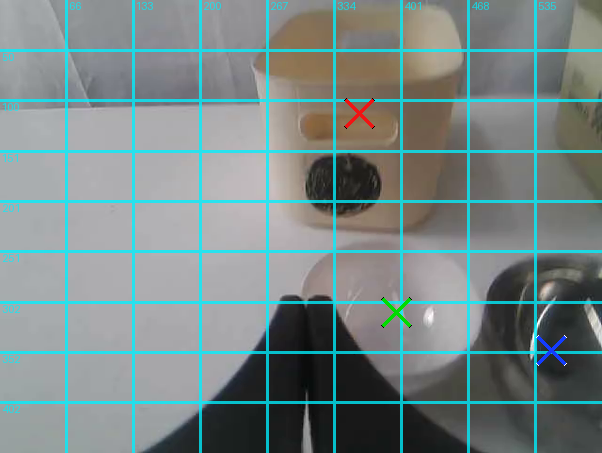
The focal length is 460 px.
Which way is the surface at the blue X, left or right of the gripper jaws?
right
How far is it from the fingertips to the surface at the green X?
243mm
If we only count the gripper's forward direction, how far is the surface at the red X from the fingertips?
264mm
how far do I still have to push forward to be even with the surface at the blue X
117mm
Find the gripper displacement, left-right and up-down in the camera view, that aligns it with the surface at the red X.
45mm right, 13mm up
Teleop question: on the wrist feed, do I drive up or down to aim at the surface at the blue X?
down
